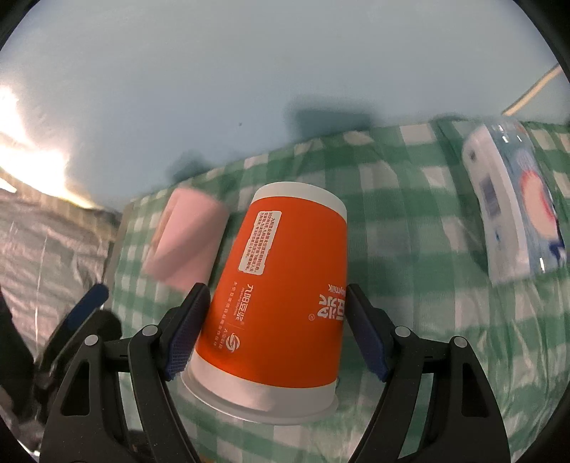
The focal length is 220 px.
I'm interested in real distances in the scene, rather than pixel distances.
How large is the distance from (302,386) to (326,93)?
219 mm

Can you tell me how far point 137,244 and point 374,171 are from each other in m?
0.38

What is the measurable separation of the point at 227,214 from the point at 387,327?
193 mm

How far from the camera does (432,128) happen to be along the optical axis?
6.11 inches

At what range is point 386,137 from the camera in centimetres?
17.8

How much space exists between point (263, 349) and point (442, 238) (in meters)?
0.14

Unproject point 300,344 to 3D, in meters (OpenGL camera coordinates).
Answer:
(0.009, -0.044, -0.077)

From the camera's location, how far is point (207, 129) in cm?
23.5

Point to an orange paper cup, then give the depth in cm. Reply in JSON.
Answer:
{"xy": [285, 295], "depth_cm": 8.5}

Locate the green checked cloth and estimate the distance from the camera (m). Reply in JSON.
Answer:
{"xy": [409, 221], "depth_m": 0.147}

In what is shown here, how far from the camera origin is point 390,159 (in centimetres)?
17.0

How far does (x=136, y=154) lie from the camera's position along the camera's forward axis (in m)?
0.28

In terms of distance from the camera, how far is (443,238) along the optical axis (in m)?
0.13

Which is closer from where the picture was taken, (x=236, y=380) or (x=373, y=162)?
(x=236, y=380)

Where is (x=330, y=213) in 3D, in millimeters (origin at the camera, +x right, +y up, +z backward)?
(27, 9, -108)

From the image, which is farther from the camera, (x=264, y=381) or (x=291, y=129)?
(x=291, y=129)

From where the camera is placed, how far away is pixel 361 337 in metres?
0.08

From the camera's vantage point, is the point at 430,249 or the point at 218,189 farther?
the point at 218,189

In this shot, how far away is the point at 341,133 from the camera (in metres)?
0.21
